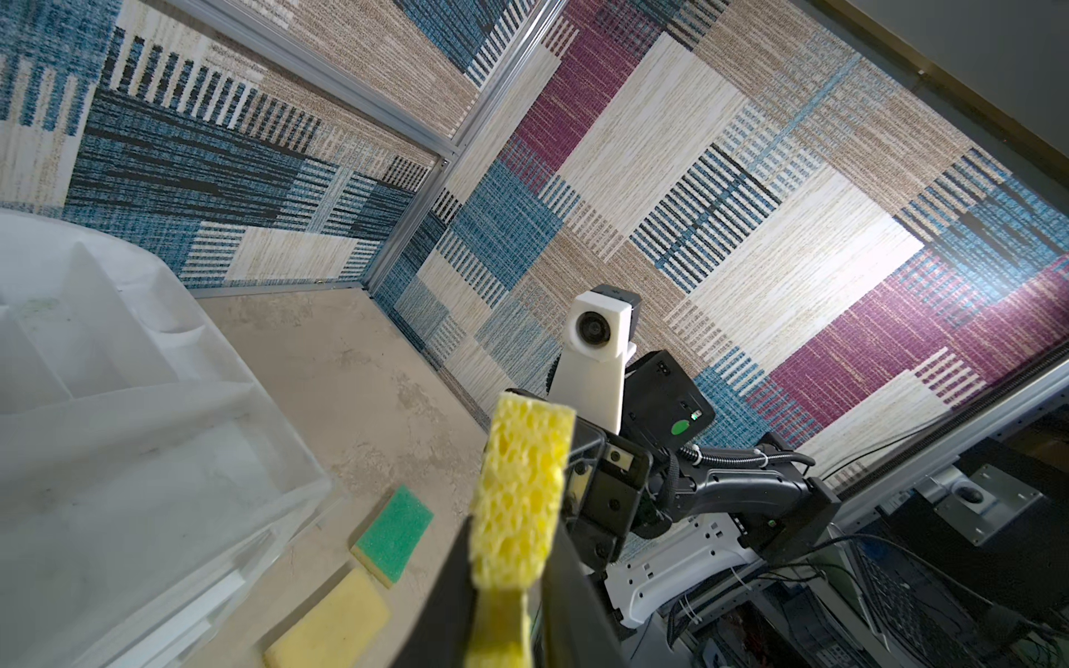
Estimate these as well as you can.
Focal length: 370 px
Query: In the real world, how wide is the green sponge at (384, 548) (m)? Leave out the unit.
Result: 0.066
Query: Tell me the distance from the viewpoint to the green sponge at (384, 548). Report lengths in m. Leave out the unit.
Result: 0.495
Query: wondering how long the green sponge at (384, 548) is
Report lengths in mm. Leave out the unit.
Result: 114
